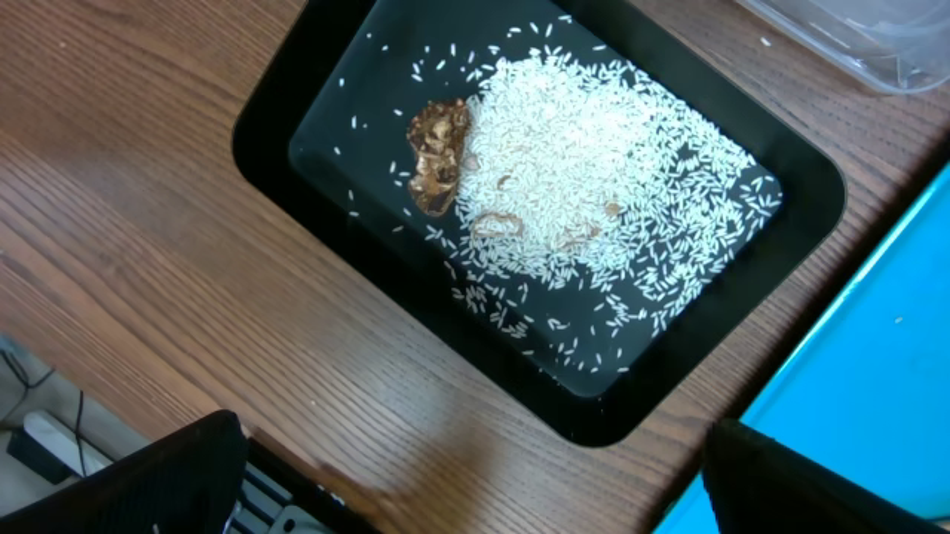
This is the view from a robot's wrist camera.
Input: How far should I advance the hand so its fingertips are level with the black tray at pixel [595, 407], in m? Just the number.
Output: 0.151
Input: to reach the black tray at pixel [595, 407] do the jaws go right?
Output: Yes
